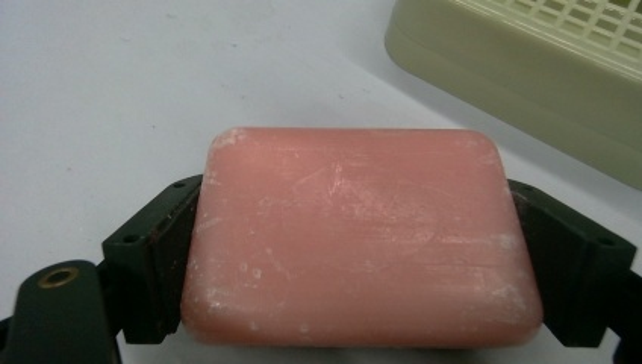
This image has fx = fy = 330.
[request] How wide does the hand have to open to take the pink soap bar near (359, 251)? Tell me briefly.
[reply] The estimated width of the pink soap bar near (359, 251) is 49 millimetres.
